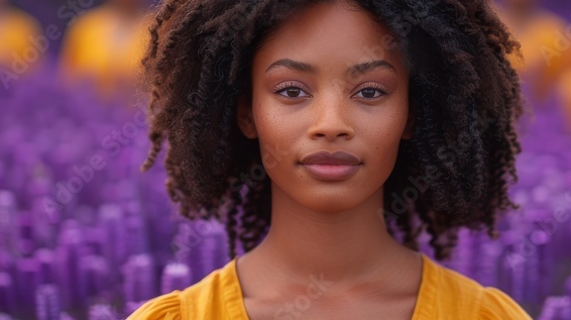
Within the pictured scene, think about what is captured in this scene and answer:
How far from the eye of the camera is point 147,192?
4236 mm

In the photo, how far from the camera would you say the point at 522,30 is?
24.9 ft

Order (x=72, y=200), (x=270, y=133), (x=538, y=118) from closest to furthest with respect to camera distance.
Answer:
(x=270, y=133) → (x=72, y=200) → (x=538, y=118)

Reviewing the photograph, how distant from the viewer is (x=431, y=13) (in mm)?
2263

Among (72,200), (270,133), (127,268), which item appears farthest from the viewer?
(72,200)

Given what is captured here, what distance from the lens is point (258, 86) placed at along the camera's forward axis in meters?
2.22

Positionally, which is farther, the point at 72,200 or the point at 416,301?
the point at 72,200

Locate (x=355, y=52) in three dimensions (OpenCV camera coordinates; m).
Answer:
(0.13, -0.21, 2.16)

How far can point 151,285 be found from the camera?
10.6ft

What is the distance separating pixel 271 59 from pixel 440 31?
34cm

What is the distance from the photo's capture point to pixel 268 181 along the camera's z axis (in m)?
2.60

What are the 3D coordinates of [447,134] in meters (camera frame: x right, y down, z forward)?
(0.34, -0.05, 2.34)

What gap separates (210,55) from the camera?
2275mm

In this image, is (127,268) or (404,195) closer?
(404,195)

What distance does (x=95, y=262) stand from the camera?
349cm

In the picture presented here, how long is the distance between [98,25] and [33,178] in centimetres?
342

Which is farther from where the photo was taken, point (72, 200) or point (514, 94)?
point (72, 200)

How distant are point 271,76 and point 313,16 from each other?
14 centimetres

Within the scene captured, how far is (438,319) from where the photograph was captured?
2.29 meters

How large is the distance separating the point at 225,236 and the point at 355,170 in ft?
3.85

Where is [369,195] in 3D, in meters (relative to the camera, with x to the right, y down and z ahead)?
(0.17, 0.07, 2.25)

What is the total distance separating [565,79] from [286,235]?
508 cm

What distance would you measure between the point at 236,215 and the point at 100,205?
1.82 meters
